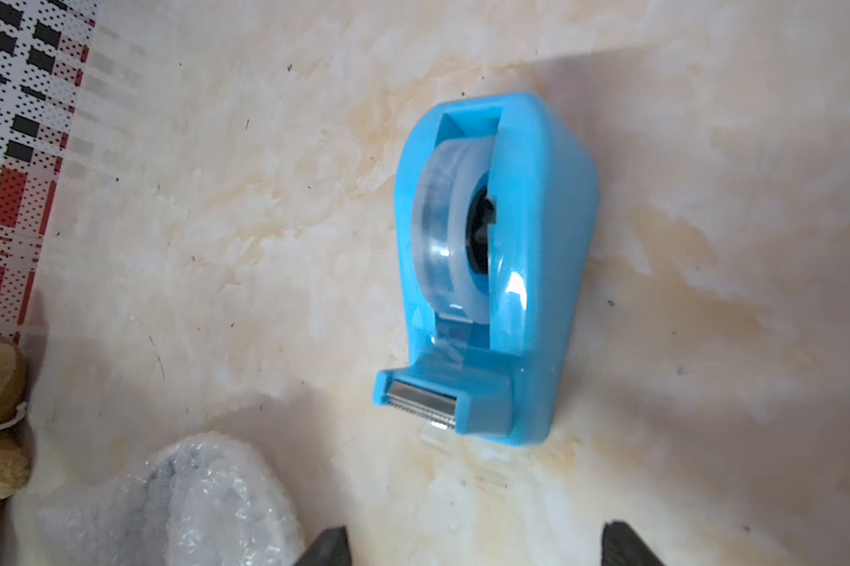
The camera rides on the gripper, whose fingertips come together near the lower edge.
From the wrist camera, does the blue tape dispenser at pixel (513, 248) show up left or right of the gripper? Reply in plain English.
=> For the blue tape dispenser, it's right.
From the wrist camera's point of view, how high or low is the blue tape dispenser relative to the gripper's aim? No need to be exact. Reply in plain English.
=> Just 5 centimetres up.
